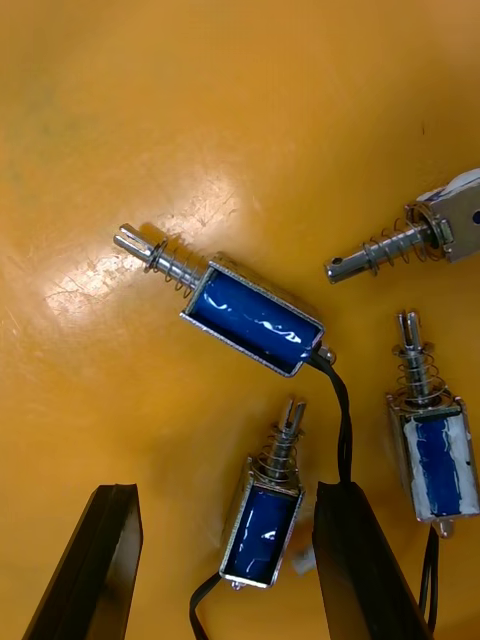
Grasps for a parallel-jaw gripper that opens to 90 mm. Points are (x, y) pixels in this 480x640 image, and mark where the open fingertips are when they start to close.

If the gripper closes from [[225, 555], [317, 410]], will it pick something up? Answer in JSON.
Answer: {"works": false, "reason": "slips"}

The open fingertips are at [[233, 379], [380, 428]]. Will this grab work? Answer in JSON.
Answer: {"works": false, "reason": "slips"}

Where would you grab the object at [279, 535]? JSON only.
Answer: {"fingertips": [[201, 470], [335, 511]]}

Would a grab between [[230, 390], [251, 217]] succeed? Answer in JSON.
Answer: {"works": true}

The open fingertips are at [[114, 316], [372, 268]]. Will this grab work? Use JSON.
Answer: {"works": false, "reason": "blocked"}

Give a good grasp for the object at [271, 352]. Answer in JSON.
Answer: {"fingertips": [[208, 384], [291, 220]]}

